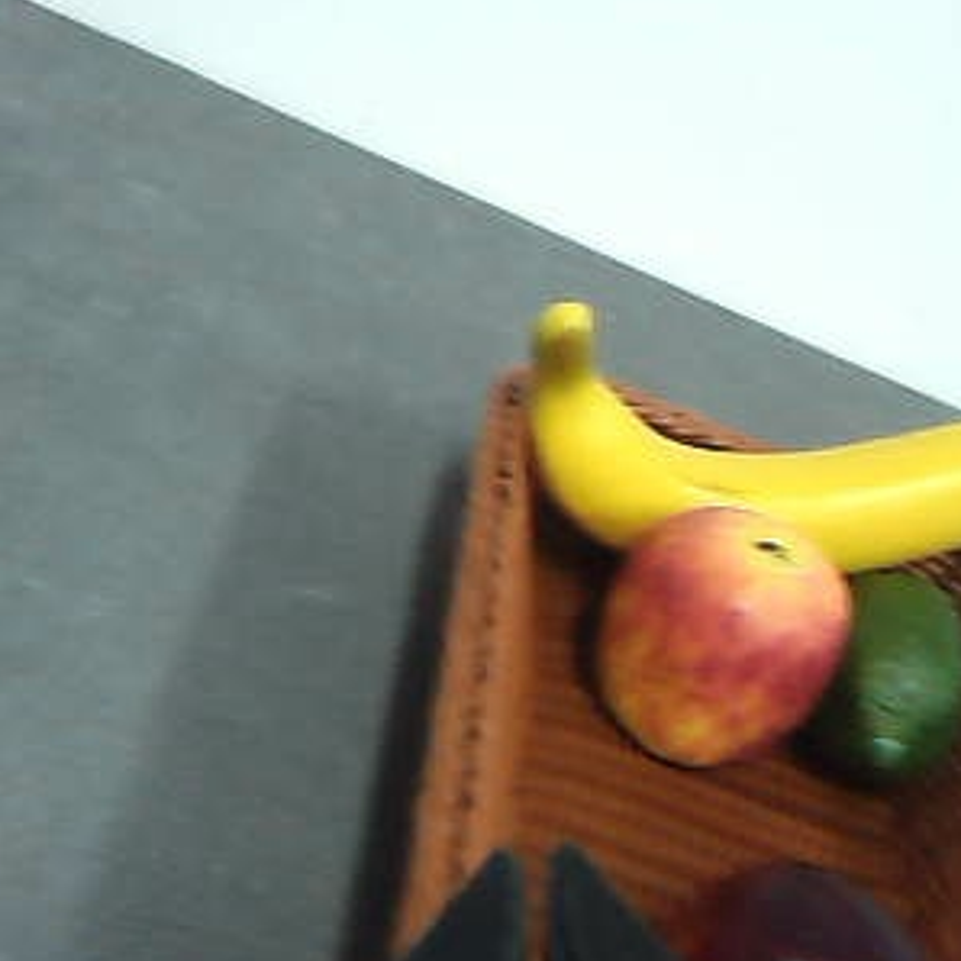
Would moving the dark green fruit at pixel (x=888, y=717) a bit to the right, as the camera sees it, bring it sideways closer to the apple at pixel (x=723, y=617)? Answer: No.
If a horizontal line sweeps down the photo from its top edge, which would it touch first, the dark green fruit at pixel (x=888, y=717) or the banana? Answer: The banana.
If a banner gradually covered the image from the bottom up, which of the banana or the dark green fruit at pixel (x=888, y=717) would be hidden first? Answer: The dark green fruit.
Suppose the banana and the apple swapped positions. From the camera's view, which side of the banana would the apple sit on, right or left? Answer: Right.
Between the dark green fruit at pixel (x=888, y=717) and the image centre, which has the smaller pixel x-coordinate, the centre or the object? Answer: The centre.
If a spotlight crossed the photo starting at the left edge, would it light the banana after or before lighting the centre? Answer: After.
